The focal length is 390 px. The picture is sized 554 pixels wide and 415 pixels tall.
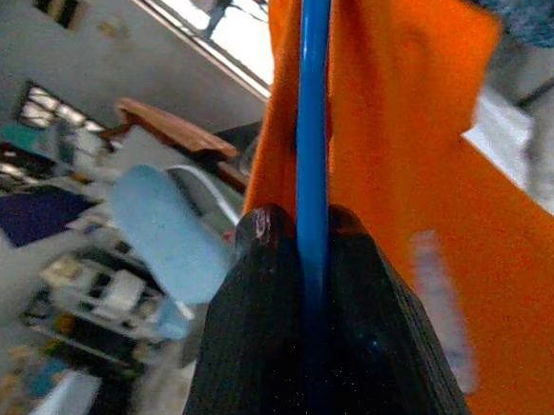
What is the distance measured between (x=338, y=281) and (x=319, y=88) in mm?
45

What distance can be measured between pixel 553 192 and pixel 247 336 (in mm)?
1032

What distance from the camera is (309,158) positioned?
0.080m

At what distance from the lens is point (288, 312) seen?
6.3 cm

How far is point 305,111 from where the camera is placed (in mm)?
86

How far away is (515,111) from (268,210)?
0.894 metres

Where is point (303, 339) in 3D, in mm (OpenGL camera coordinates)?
(5, -23, -67)

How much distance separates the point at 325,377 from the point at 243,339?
0.018 metres

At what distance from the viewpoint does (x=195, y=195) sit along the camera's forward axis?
39.87 inches

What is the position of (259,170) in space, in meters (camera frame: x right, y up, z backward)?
(-0.005, 0.010, -0.101)

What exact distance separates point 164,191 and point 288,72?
92.1cm

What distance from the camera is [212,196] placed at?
993 mm

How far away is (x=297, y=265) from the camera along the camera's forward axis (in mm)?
73

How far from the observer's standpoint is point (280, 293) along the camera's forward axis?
2.54 inches

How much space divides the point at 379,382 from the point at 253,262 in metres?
0.028

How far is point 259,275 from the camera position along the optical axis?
0.219 ft

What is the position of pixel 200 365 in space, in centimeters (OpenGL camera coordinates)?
(-1.2, -2.4, -6.0)

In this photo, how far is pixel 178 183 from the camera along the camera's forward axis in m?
1.021
